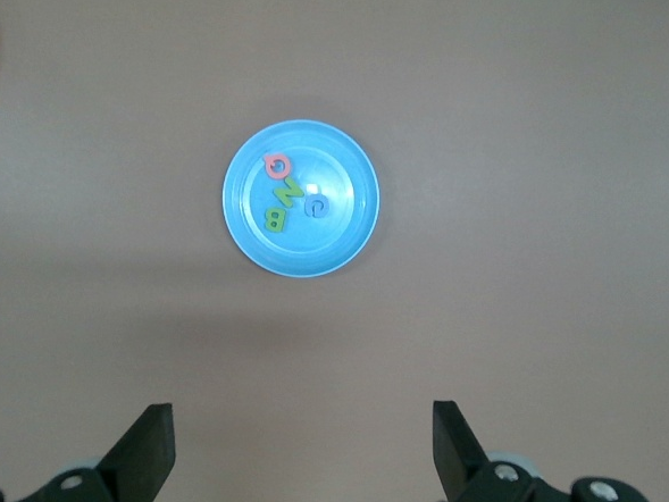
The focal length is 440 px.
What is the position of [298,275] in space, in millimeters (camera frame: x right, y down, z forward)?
(-46, 31, 560)

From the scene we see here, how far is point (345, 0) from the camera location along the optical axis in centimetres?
56.0

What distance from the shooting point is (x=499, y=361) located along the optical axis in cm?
59.2

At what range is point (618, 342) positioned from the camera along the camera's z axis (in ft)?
1.940

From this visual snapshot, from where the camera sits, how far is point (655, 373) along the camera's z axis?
0.594 m

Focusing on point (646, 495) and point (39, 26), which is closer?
point (39, 26)

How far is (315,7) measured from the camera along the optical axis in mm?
561

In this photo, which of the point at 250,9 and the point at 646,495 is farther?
the point at 646,495

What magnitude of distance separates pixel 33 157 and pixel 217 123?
9.79 inches

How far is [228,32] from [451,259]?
1.359ft

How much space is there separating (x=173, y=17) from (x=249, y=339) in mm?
431

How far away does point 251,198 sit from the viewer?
0.571 m

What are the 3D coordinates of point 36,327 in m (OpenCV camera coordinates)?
(-0.402, 0.104, 0.587)

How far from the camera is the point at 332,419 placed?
59.6 centimetres

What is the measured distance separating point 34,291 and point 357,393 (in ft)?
1.494

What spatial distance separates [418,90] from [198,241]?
349 mm

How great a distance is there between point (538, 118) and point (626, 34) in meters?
0.154

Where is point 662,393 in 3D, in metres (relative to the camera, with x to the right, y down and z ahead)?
(0.447, 0.194, 0.596)

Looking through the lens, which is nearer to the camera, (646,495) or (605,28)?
(605,28)

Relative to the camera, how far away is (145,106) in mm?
568

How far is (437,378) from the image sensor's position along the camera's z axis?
1.946 feet
